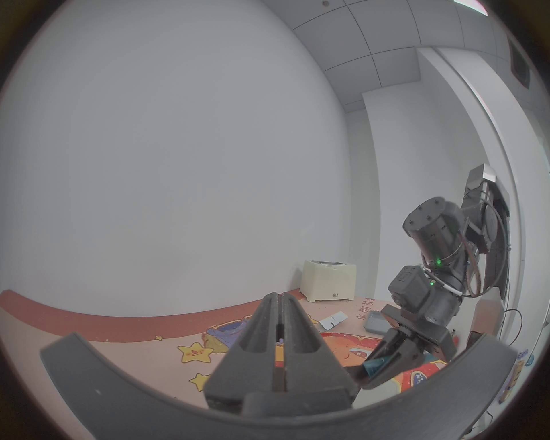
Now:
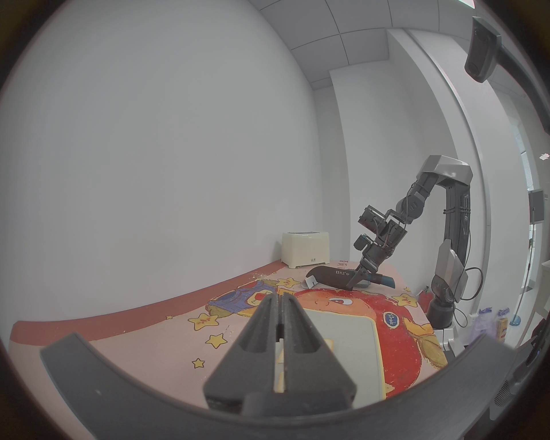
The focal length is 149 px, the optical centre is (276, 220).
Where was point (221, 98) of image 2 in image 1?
[252, 111]
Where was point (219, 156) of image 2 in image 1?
[245, 170]
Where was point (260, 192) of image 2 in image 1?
[285, 213]
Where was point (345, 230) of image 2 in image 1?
[372, 262]
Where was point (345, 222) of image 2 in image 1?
[373, 253]
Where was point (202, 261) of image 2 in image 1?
[209, 282]
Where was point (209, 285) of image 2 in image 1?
[213, 308]
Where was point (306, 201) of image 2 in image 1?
[334, 227]
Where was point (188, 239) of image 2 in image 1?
[197, 256]
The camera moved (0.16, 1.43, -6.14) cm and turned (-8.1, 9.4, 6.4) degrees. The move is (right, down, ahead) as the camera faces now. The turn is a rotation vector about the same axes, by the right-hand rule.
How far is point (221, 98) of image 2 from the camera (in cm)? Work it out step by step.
Match in image 1: (252, 111)
Lens distortion: too large to triangulate
Depth by eye ≈ 45.7 cm
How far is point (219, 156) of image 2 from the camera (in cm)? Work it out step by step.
Match in image 1: (245, 170)
Lens distortion: too large to triangulate
Depth by eye ≈ 48.0 cm
